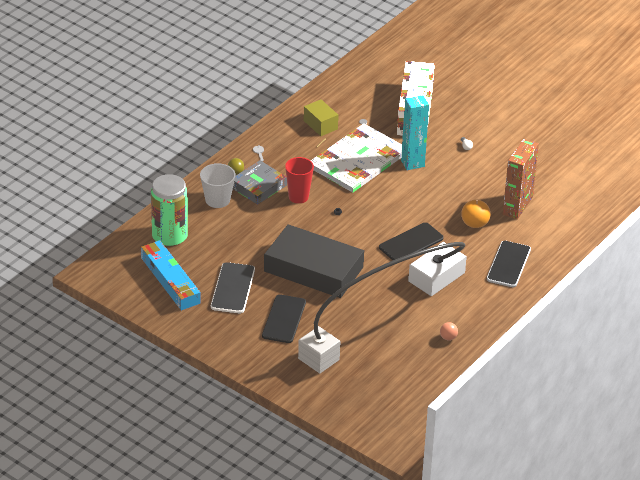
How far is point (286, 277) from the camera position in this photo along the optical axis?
5.335 m

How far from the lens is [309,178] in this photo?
549.5 centimetres

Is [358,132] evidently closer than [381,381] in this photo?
No

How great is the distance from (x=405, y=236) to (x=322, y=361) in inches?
19.17

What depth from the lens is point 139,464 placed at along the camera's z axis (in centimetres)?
617.8

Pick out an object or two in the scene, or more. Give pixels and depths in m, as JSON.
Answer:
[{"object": "box", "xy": [313, 260], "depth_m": 5.310}, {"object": "ball", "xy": [448, 331], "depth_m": 5.176}]

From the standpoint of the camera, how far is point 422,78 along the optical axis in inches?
228.22

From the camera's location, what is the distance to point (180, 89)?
7395mm

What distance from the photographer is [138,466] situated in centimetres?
617.2

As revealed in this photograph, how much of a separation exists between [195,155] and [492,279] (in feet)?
6.531

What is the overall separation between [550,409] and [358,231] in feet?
2.072

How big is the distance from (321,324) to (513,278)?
18.19 inches

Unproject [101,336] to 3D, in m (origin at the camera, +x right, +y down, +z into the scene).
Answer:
(-0.605, 0.267, 6.540)

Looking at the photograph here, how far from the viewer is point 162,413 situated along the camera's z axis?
6321mm

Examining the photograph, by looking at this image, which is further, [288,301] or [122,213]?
[122,213]

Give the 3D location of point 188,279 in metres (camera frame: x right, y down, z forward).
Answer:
(-0.294, 0.088, 5.278)

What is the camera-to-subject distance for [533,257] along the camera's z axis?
5.419m

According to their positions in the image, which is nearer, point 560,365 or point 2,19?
point 560,365
